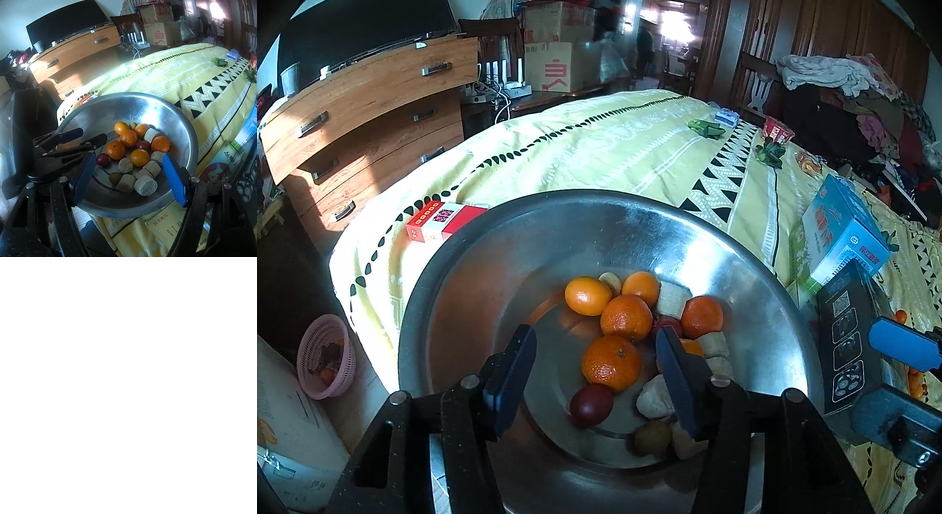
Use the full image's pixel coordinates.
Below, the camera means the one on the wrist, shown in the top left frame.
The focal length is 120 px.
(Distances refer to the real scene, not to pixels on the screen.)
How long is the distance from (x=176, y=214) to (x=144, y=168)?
0.355ft

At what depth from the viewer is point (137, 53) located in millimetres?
1138

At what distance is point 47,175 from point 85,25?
4.538 feet

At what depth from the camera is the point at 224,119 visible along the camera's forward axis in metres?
0.277

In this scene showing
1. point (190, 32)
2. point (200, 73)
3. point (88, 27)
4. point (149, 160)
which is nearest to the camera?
point (149, 160)

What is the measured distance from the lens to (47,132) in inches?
42.57

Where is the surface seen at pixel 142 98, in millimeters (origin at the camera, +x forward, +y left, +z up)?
(300, -36, 77)

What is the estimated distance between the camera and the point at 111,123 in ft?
1.072

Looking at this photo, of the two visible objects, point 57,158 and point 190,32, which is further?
point 190,32

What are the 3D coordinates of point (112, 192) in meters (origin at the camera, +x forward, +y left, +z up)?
(0.212, 0.032, -0.125)

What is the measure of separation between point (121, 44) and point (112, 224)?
4.879 ft

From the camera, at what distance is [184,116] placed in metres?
0.239

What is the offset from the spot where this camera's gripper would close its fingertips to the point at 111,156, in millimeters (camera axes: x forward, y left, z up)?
(122, 35, -25)

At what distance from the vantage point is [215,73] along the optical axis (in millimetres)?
435

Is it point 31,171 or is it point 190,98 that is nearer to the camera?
point 31,171

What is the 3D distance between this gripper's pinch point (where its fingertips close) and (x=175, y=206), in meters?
0.120

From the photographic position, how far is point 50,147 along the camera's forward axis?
0.550 feet

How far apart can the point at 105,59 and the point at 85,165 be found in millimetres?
1185

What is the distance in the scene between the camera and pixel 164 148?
0.807ft

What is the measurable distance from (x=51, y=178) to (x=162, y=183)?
182 millimetres

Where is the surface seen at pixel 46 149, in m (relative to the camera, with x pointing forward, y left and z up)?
(0.155, 0.128, -0.033)

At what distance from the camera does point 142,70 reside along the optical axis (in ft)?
1.755

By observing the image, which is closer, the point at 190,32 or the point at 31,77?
the point at 31,77

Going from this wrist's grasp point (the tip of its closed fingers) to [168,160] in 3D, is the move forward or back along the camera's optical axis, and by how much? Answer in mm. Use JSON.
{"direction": "back", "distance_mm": 24}

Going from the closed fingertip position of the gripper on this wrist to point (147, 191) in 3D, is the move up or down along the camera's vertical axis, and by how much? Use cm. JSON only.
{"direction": "down", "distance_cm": 7.1}

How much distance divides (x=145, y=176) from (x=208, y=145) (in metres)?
0.174

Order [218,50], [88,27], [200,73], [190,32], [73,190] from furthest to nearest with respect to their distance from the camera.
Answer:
[190,32], [88,27], [218,50], [200,73], [73,190]
